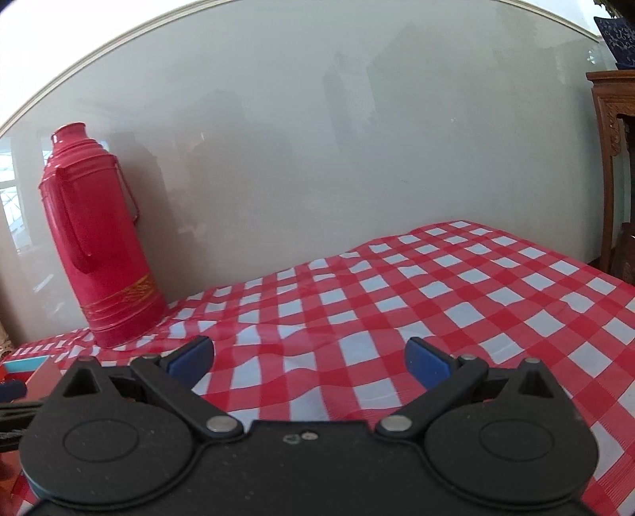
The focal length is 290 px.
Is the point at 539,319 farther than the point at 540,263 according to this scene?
No

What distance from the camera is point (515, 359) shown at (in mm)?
180

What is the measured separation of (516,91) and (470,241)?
0.435 metres

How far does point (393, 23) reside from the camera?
40.5cm

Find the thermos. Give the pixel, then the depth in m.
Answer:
(99, 242), 0.345 m

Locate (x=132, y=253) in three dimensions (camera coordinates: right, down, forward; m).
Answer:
(-0.275, -0.025, 0.398)

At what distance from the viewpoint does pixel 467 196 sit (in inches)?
20.69

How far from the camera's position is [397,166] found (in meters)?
0.498

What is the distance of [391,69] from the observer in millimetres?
439

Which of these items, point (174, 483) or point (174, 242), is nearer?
point (174, 483)

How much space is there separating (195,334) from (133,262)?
0.520 feet

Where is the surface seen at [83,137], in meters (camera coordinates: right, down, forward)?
(-0.357, -0.207, 0.329)

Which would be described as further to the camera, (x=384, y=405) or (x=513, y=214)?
(x=513, y=214)

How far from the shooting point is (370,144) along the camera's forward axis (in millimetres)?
482

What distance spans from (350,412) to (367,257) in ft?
0.992

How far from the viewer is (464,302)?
0.898ft

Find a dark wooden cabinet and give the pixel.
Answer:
[608,158]

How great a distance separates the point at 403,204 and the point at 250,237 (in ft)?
0.938

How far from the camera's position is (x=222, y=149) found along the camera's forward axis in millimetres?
460
